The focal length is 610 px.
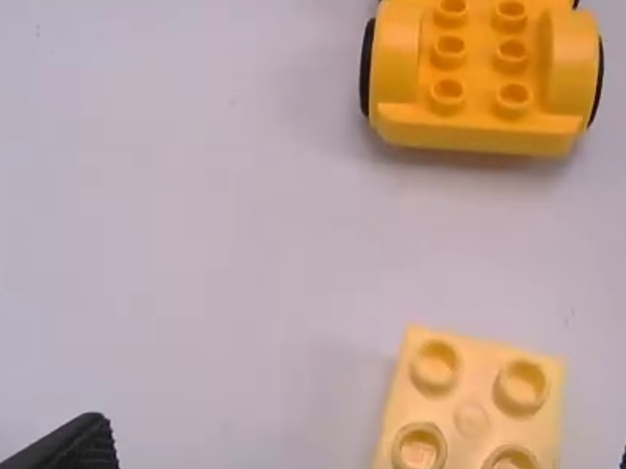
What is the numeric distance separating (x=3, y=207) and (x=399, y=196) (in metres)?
0.11

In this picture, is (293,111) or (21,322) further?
(293,111)

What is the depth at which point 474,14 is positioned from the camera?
165mm

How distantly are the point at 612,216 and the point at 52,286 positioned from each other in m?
0.14

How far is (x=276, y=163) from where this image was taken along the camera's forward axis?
172 millimetres

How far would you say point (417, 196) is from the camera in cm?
16.2

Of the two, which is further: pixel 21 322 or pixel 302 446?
pixel 21 322

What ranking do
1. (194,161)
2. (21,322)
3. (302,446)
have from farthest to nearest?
(194,161) → (21,322) → (302,446)

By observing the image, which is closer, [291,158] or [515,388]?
[515,388]

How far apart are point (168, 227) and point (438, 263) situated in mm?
71

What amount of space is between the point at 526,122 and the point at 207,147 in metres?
0.09

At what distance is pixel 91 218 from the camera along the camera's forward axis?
0.553 feet

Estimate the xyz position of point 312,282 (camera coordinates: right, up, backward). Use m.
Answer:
(0.000, -0.012, -0.152)

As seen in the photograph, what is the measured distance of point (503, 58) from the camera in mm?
151

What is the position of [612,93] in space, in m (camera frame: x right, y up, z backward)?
(0.089, 0.042, -0.174)

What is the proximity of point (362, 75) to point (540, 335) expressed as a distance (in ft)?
0.26

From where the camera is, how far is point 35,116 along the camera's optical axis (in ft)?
0.62

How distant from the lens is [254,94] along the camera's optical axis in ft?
0.61

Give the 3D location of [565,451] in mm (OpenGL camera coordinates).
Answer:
(54, -46, -126)

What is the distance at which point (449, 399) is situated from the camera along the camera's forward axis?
11.0 cm

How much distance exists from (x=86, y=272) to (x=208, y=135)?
0.05 metres

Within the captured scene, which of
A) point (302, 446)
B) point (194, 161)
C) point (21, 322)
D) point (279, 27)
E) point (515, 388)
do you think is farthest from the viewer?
point (279, 27)

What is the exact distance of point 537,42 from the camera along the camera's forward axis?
154mm
